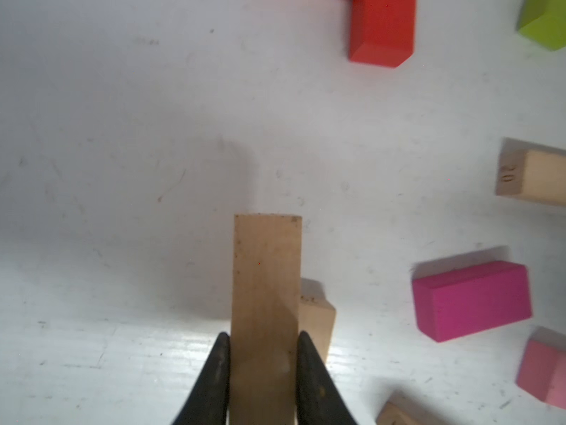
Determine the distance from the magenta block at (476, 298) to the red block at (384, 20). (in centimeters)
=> 14.4
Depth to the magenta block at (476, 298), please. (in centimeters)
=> 12.8
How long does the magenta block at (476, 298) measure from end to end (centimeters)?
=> 6.2
